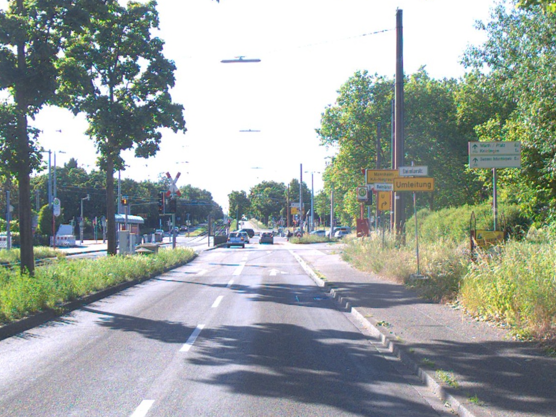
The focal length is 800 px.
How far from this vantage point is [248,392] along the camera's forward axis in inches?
305

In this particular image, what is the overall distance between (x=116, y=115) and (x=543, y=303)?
1817cm

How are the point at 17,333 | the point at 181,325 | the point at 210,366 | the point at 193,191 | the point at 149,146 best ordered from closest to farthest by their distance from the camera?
the point at 210,366
the point at 17,333
the point at 181,325
the point at 149,146
the point at 193,191

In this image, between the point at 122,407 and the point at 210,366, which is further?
the point at 210,366

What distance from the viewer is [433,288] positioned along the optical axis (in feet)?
55.3

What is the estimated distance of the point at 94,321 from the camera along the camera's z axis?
1389 cm

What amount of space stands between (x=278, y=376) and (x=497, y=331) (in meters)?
4.19

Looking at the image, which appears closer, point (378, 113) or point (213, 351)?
point (213, 351)

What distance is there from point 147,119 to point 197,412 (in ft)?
66.2

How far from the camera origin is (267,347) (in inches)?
422

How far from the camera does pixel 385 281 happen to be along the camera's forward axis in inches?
868

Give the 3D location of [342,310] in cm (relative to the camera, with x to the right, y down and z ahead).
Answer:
(129, 197, 1609)

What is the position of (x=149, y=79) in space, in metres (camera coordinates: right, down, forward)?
(-4.43, -4.24, 27.76)

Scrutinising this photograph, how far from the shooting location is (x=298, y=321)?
1397 centimetres

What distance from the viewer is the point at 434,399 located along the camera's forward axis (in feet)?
24.6

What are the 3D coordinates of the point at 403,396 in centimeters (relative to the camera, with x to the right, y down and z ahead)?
(119, 170, 753)

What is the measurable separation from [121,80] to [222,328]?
18148mm

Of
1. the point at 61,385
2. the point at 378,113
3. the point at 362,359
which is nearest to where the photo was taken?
the point at 61,385

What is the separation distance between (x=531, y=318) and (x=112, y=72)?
20.5m

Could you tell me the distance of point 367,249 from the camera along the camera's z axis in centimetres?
2986

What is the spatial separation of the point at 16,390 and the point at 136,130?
18787mm

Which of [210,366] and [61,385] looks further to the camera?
[210,366]

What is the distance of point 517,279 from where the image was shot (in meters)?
11.8
